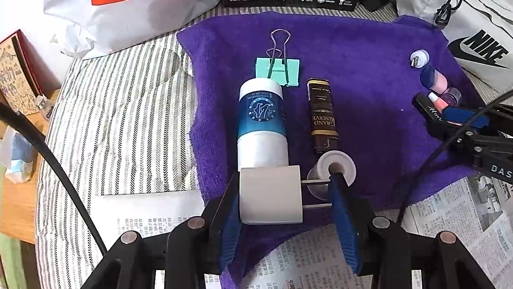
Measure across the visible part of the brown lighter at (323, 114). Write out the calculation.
Physical size ≈ 2.1 cm
Endpoints: (311, 117), (334, 113)
Size in the image = √((334 − 311)² + (117 − 113)²) = 23 px
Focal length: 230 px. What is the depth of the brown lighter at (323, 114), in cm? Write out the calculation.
Depth = focal length × physical size ÷ size in the image = 230 × 2.1 ÷ 23 = 21.0 cm
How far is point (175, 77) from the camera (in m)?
0.22
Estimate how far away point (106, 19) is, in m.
0.17
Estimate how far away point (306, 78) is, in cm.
23.5
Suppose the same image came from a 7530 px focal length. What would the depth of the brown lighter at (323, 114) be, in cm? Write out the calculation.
Depth = focal length × physical size ÷ size in the image = 7530 × 2.1 ÷ 23 = 687.5 cm
